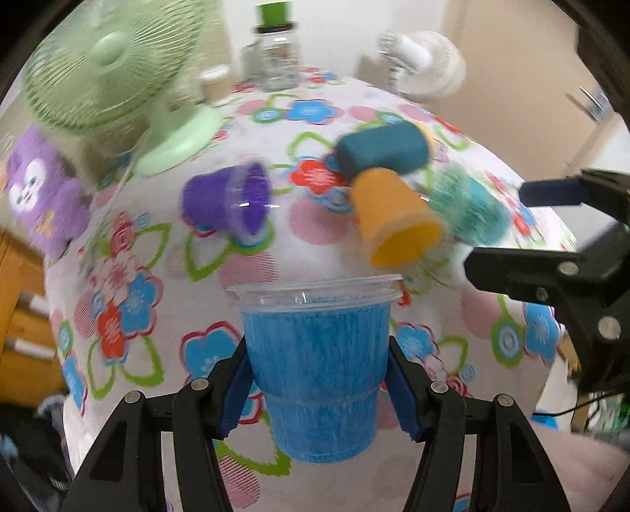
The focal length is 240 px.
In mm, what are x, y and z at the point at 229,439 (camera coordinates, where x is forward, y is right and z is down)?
(162, -75, 141)

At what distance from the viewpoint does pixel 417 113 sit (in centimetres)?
32.5

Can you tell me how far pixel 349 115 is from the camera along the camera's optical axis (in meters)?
0.312

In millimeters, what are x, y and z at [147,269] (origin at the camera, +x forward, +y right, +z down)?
(221, -189, -5)

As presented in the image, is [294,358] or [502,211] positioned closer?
[294,358]

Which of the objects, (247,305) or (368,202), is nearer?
(247,305)

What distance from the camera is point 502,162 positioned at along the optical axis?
0.288 m

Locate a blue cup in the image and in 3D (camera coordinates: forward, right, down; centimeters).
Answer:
(317, 373), at (7.7, 0.0, 3.4)

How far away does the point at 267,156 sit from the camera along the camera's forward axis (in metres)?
0.277

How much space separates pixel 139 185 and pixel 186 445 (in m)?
0.370

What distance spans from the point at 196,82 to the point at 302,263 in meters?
0.435

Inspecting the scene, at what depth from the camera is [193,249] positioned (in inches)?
9.00

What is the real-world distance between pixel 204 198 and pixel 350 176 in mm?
146

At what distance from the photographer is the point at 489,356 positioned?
0.599ft

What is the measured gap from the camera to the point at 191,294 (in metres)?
0.210

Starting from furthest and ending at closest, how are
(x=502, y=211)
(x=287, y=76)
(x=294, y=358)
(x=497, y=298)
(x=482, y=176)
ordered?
(x=287, y=76)
(x=482, y=176)
(x=497, y=298)
(x=502, y=211)
(x=294, y=358)

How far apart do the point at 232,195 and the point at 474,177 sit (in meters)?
0.311

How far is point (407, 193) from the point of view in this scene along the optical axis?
17.6 cm
